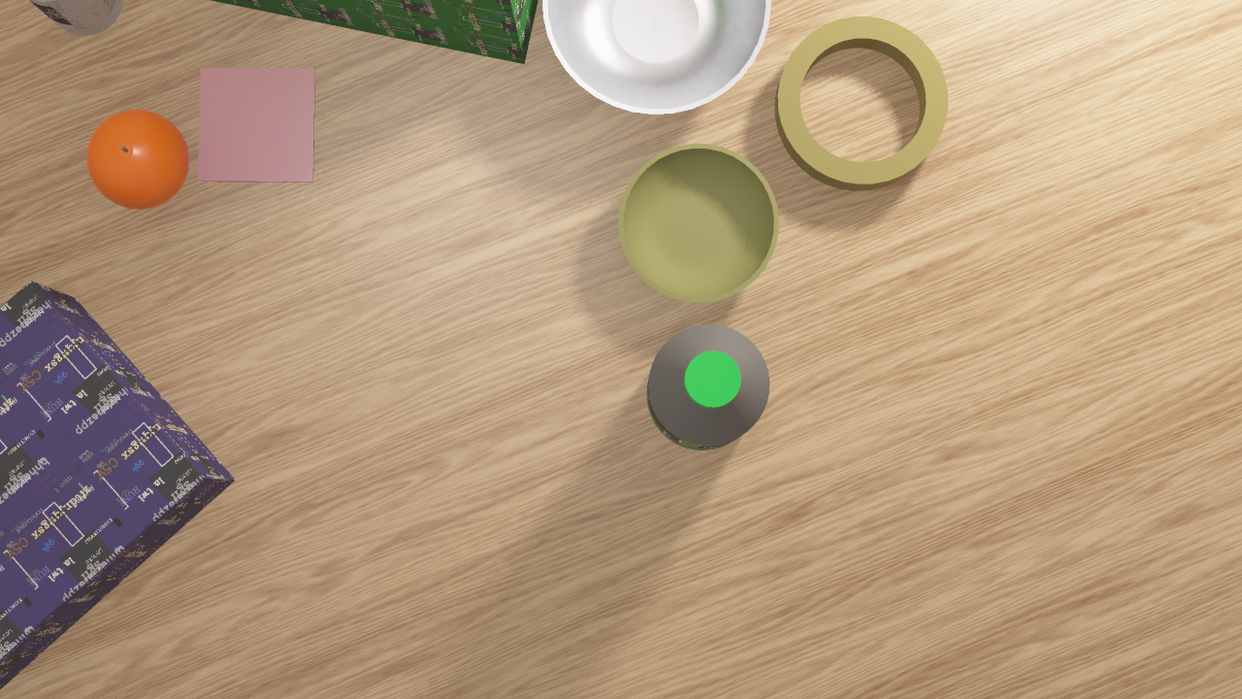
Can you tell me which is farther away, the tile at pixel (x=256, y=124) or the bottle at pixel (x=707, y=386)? the tile
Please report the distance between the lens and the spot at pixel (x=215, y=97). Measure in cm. 113.1 centimeters
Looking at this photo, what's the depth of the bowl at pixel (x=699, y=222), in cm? 112.2 centimeters
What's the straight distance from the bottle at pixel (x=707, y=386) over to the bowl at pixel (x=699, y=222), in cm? 17.2 centimeters
